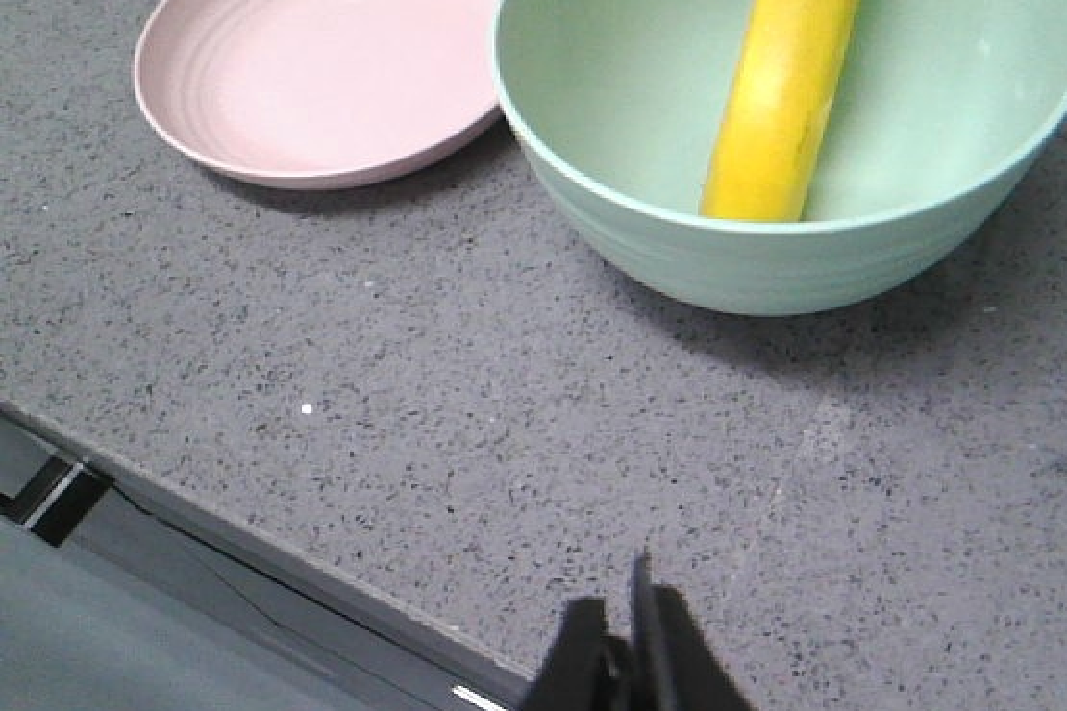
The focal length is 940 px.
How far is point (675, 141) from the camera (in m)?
0.41
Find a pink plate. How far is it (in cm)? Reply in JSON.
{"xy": [310, 79], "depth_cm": 46.5}
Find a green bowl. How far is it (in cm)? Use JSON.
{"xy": [967, 60], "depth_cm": 36.9}
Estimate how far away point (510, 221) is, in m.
0.41
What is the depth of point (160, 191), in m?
0.44
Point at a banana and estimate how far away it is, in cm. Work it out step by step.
Pixel: (762, 162)
Endpoints: (732, 78), (831, 105)
Apparent size = sqrt((831 - 732)^2 + (105 - 78)^2) = 103 px
Actual size: about 3.9 cm
Distance from the camera = focal length * actual size / apparent size = 940 * 3.9 / 103 = 35.6 cm
